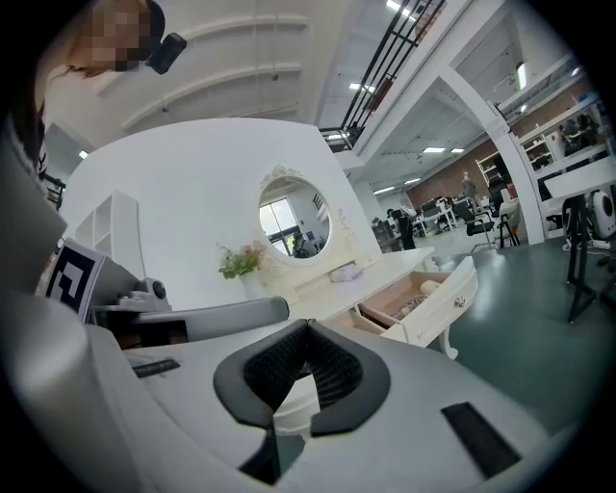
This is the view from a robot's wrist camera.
Operator: checking depth order, the spot at pixel (x=402, y=257) or the spot at pixel (x=415, y=200) nearer the camera?
Robot: the spot at pixel (x=402, y=257)
Operator: Distance of the spot at pixel (x=427, y=325) from the lens?
Robot: around 278 mm
Operator: I'd like the distance from the camera to the spot at pixel (x=378, y=157).
Robot: around 3019 mm
Operator: What's the range from the camera to the spot at pixel (x=320, y=245)?
Robot: around 927 mm
